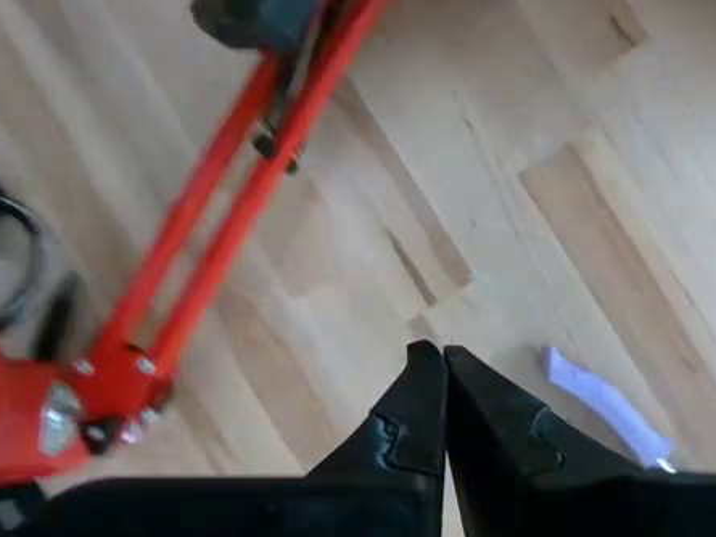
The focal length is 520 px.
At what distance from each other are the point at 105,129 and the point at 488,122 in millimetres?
204

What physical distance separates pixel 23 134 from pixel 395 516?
0.338 meters

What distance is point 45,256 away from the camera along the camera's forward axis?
301 millimetres

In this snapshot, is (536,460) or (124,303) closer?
(536,460)

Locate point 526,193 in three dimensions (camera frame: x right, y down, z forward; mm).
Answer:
(84, -37, 254)

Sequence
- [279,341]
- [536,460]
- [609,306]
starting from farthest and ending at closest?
[279,341] → [609,306] → [536,460]

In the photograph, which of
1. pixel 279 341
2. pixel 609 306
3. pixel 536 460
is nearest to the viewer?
pixel 536 460

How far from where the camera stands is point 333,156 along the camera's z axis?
271mm

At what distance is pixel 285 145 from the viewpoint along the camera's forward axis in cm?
25.6

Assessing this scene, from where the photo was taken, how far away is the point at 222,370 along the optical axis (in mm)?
287

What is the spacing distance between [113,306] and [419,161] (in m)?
0.184

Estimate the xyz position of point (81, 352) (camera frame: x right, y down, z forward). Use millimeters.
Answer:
(-153, 47, 301)

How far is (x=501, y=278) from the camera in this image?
258mm

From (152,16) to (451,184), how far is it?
181mm

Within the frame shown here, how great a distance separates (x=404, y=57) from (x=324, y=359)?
159 millimetres

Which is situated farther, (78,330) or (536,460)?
(78,330)

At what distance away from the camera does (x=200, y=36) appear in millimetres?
281

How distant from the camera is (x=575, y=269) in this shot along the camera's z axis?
251 millimetres

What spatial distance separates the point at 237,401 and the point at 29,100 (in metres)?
0.200

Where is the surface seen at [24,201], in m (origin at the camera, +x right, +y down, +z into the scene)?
(-0.184, -0.037, 0.303)

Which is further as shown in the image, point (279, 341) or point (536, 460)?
point (279, 341)

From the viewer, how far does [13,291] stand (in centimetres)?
30.6

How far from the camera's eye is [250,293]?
0.282 m
